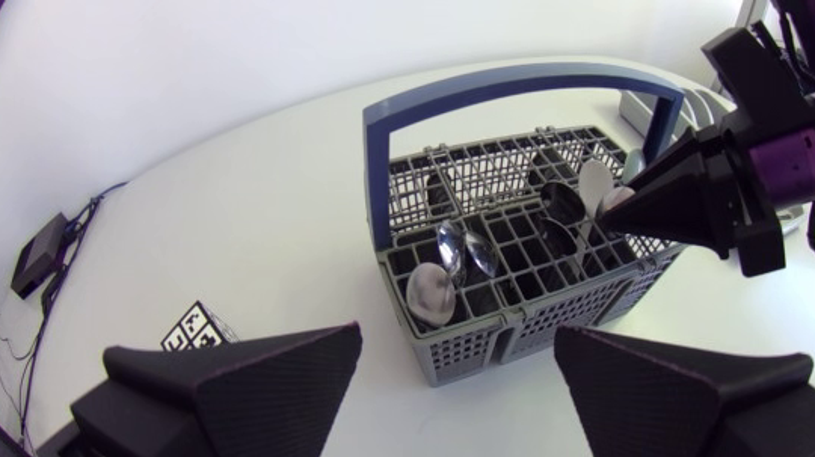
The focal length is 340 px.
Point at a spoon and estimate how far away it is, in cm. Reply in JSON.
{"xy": [430, 288], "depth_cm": 17.1}
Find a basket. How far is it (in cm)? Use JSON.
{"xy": [612, 272], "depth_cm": 19.8}
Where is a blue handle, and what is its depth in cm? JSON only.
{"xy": [477, 88], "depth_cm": 13.8}
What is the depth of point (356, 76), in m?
0.565
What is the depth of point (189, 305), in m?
0.297
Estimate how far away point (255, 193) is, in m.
0.399
